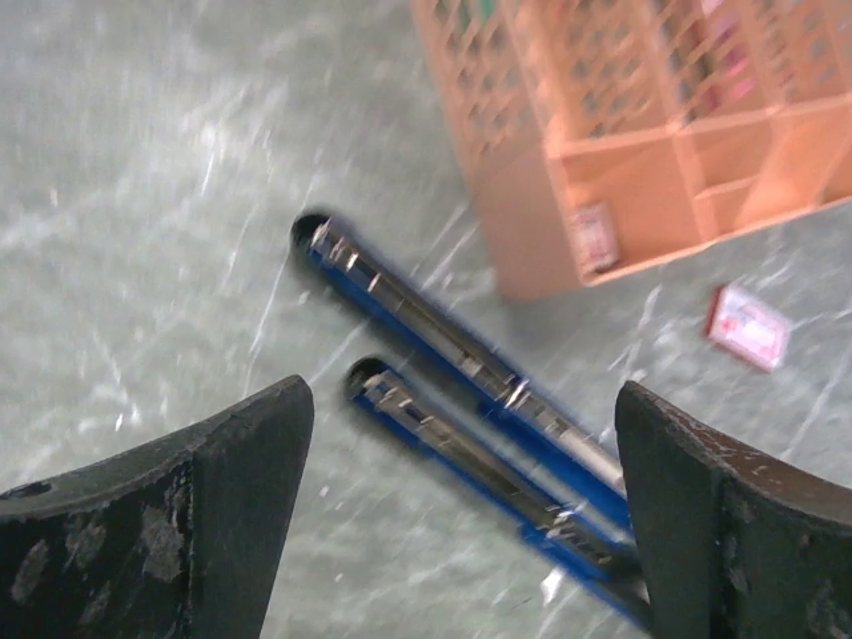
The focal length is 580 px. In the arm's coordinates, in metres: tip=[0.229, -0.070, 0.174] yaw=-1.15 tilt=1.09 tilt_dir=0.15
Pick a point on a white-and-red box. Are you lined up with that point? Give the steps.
White-and-red box: at (747, 326)
Going straight down, the gripper lands at: (331, 395)
Gap right in the image ≈ 0.289 m
Gap up in the image ≈ 0.053 m
Image right, in the arm's axes = (cos(yaw), sin(yaw)) = (cos(-1.15), sin(-1.15)) = (0.408, -0.913)
Image up, in the arm's axes = (-sin(yaw), cos(yaw)) = (0.913, 0.408)
Move = gap right · image right + gap up · image up = 0.289 · (0.408, -0.913) + 0.053 · (0.913, 0.408) = (0.166, -0.242) m
Target = tip + move = (0.229, -0.070) + (0.166, -0.242) = (0.395, -0.312) m
Length of the move = √(0.166² + (-0.242)²) = 0.293 m
Lined up (within 0.02 m)? 0.293 ≥ 0.02, so no
